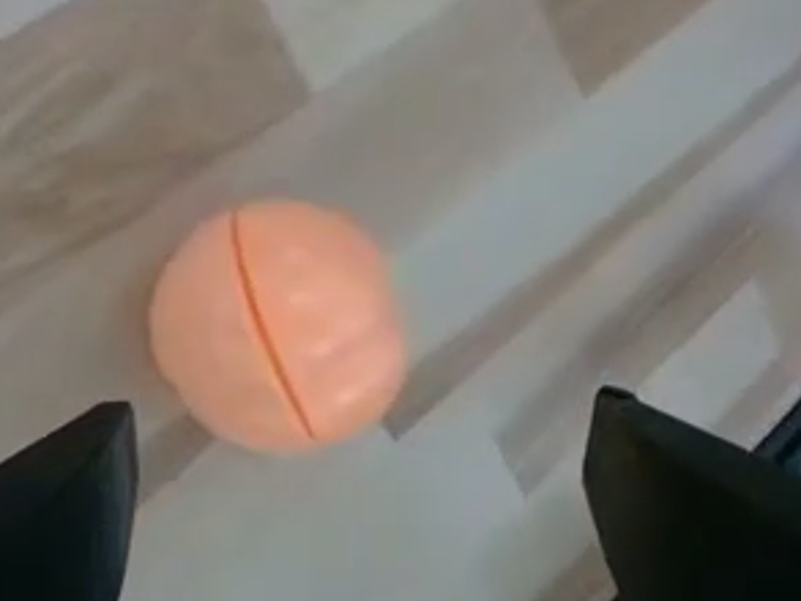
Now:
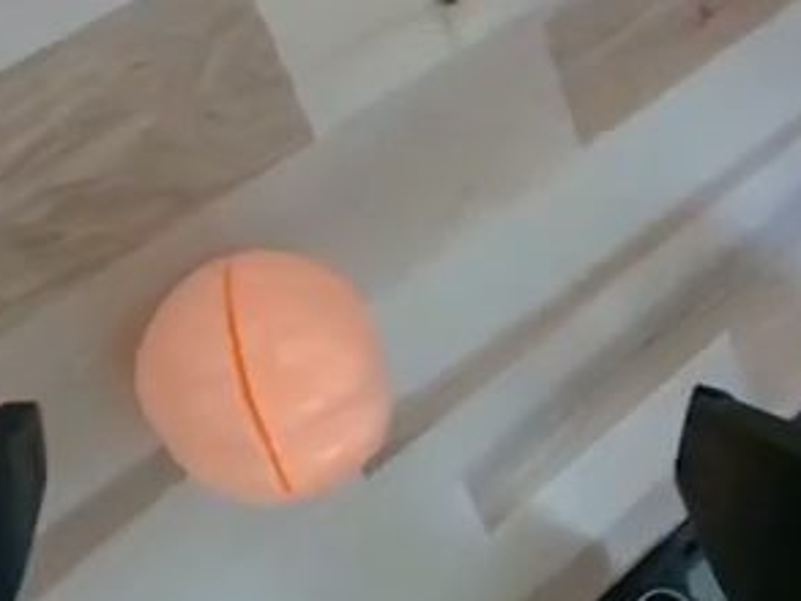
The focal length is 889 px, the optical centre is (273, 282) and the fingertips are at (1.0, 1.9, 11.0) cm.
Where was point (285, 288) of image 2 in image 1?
[293, 232]
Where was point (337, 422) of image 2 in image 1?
[352, 363]
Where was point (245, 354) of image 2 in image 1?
[259, 298]
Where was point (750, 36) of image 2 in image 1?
out of view
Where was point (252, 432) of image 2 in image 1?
[271, 377]
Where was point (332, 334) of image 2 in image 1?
[342, 273]
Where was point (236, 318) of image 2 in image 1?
[247, 264]
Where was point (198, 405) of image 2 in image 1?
[214, 353]
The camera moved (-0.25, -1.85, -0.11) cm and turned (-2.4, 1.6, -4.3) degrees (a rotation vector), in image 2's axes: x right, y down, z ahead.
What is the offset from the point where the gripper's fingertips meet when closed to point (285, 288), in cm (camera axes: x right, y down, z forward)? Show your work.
In image 1: (293, 232)
Lens distortion: small
Without the rotation = (293, 232) rotated by (2.4, -1.6, 4.3) degrees = (273, 195)
Shift in y = 195 − 288 = -93 px
Pixels from centre = 195 − 282 = -87 px
Depth = (focal length × move down − pixels from centre × move ahead) / shift = (889 × (-1.85) − (-87) × (-0.11)) / (-93) = (-1644.65 − 9.57) / (-93) = -1654.22 / (-93) = 17.8 cm
Right of the camera = (x − centre x) × depth / focal length = (285 − 273) × 17.8 / 889 = 0.2 cm
Down from the camera = (y − centre y) × depth / focal length = (288 − 282) × 17.8 / 889 = 0.1 cm
Offset = (right, down, depth) − fingertips = (0.2, 0.1, 17.8) − (1.0, 1.9, 11.0) = (-0.8, -1.8, 6.8) cm
If I closed now, would that point be between the fingertips? no
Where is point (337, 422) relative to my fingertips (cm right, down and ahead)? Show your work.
In image 1: (352, 363)
Lens distortion: small
Without the rotation = (352, 363) rotated by (2.4, -1.6, 4.3) degrees = (322, 330)
Shift in y = 330 − 422 = -92 px
Pixels from centre = 330 − 282 = 48 px
Depth = (focal length × move down − pixels from centre × move ahead) / shift = (889 × (-1.85) − 48 × (-0.11)) / (-92) = (-1644.65 − (-5.28)) / (-92) = -1639.37 / (-92) = 17.8 cm
Right of the camera = (x − centre x) × depth / focal length = (337 − 273) × 17.8 / 889 = 1.3 cm
Down from the camera = (y − centre y) × depth / focal length = (422 − 282) × 17.8 / 889 = 2.8 cm
Offset = (right, down, depth) − fingertips = (1.3, 2.8, 17.8) − (1.0, 1.9, 11.0) = (0.3, 0.9, 6.8) cm
If I closed now, would that point be between the fingertips? no
